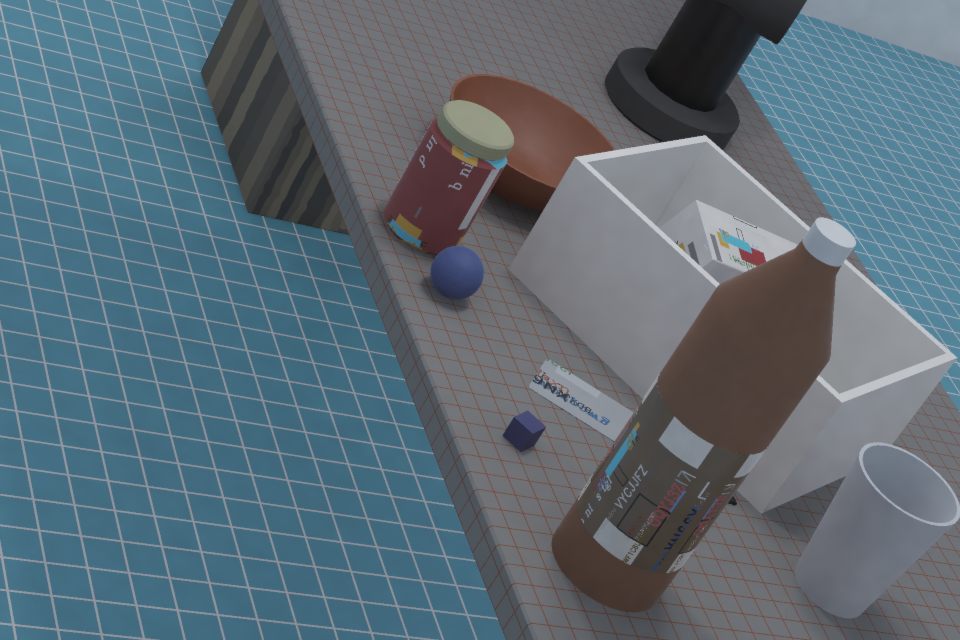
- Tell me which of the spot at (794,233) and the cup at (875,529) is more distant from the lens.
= spot at (794,233)
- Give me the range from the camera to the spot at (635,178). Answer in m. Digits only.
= 1.82
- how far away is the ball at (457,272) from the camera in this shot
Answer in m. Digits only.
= 1.68
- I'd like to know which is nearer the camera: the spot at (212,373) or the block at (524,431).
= block at (524,431)
